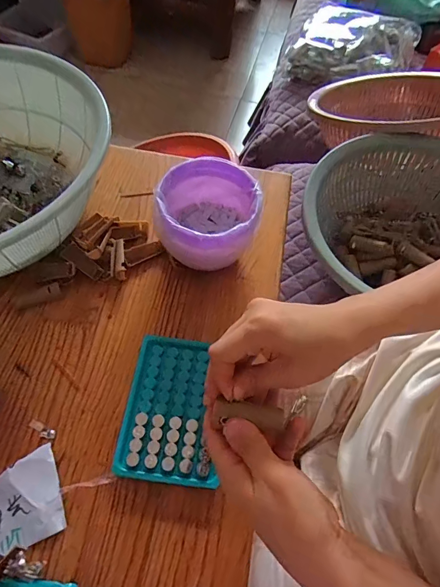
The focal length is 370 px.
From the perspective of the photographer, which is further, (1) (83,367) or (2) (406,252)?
(2) (406,252)

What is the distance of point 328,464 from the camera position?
1.237 ft

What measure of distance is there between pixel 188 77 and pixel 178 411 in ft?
4.973

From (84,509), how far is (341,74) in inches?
33.23

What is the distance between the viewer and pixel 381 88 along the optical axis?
0.725 m

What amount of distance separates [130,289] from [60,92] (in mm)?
261

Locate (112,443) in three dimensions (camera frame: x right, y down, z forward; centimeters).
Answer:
(-10.0, 13.9, 34.3)

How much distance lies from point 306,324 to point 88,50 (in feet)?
5.371

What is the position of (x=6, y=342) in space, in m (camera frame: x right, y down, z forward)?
(-0.218, 0.050, 0.377)

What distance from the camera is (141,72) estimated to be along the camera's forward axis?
1.511 m

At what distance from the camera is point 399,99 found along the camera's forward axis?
2.393 feet

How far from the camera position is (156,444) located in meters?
0.332

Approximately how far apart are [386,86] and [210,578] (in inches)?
32.51

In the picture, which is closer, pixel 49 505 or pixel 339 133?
pixel 49 505

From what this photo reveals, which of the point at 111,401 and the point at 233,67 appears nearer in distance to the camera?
the point at 111,401

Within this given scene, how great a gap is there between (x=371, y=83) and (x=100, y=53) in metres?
1.159

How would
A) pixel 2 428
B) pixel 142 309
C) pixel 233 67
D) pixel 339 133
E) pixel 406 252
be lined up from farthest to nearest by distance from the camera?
pixel 233 67 → pixel 339 133 → pixel 406 252 → pixel 142 309 → pixel 2 428

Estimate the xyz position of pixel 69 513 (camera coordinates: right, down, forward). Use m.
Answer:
(-0.128, 0.186, 0.312)

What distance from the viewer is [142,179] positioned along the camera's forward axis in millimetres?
505

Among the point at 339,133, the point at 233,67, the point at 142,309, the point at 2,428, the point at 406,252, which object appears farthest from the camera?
the point at 233,67

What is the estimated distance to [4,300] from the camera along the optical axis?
0.392 metres

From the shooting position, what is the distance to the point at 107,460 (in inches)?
13.18

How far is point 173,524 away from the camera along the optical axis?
31.6cm
